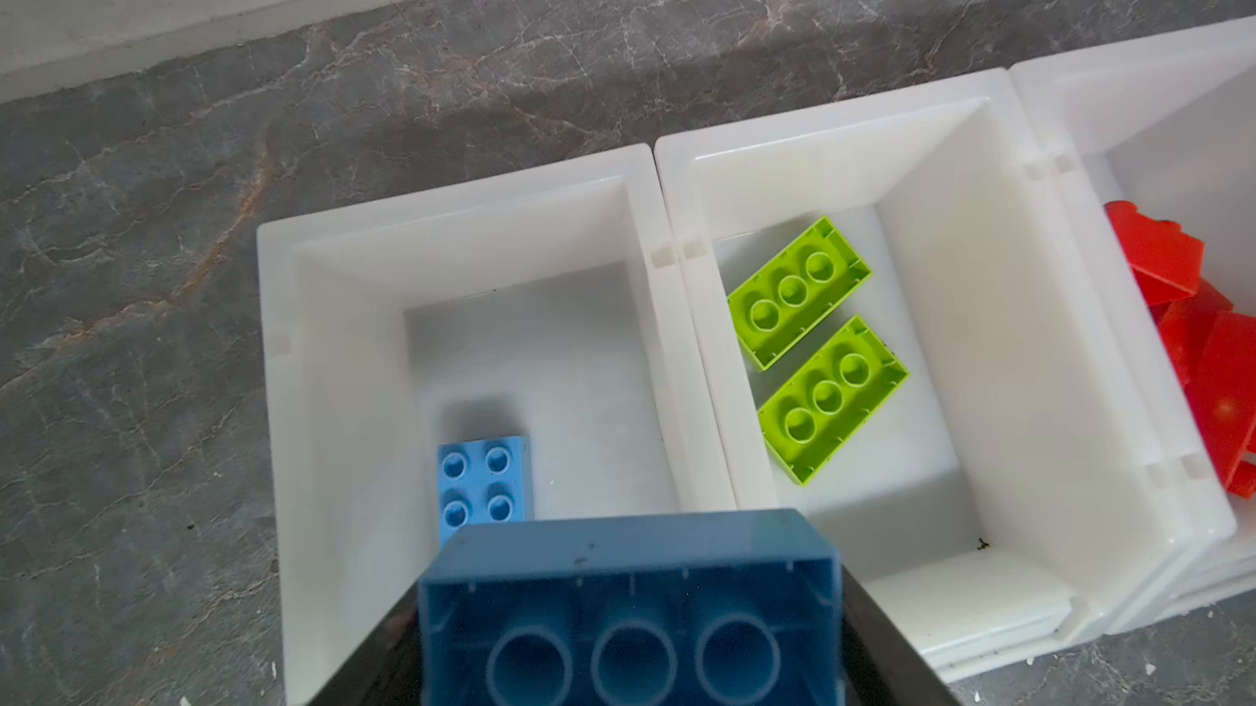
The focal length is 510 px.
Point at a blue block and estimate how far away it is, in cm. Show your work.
Position in the image: (481, 467)
Endpoints: (439, 493), (529, 486)
Size in the image = √((529 − 439)² + (493 − 486)²) = 90 px
Actual size ≈ 3.3 cm
Distance = focal length × actual size / size in the image = 510 × 3.3 / 90 = 18.7 cm
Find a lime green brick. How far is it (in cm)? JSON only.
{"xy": [849, 378], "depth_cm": 21.3}
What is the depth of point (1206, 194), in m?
0.21
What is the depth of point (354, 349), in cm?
17.3
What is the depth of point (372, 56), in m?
0.25
